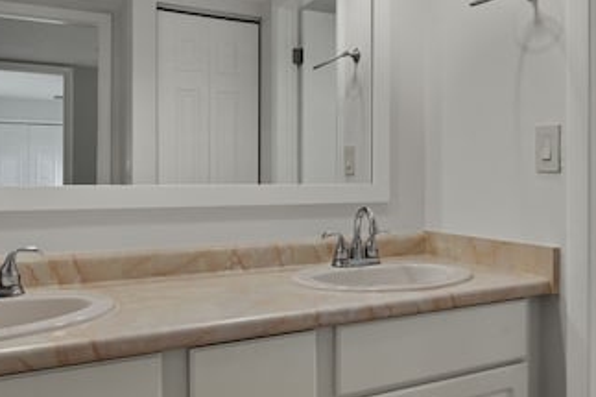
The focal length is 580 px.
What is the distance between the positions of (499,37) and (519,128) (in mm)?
299

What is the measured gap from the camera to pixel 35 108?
5.22 feet

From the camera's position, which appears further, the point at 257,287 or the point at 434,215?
the point at 434,215

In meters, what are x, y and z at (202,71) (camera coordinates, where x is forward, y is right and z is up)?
(1.76, -0.28, 0.38)

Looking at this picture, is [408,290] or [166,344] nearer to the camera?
[166,344]

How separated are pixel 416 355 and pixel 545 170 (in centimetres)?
63

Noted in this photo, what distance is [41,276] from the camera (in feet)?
5.00

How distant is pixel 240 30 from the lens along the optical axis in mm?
1805

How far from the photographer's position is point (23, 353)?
39.1 inches

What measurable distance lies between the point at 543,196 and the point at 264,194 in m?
0.83

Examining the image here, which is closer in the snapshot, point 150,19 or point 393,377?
point 393,377

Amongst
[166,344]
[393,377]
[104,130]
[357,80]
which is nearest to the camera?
[166,344]

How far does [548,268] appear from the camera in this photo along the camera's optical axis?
1.51 metres

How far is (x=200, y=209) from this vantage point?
5.72 ft

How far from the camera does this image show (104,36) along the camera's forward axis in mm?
1667

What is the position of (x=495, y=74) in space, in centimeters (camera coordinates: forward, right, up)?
(172, 62, 38)

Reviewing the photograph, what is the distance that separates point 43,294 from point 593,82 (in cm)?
146

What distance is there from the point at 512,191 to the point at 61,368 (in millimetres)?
1254

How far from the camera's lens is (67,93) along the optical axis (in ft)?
5.32

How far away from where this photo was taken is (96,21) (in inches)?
65.1

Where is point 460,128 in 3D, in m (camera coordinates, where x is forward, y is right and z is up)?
(1.88, 0.55, 0.24)

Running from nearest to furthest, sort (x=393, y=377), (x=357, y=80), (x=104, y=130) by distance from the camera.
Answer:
(x=393, y=377)
(x=104, y=130)
(x=357, y=80)

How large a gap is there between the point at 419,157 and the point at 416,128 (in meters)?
0.11
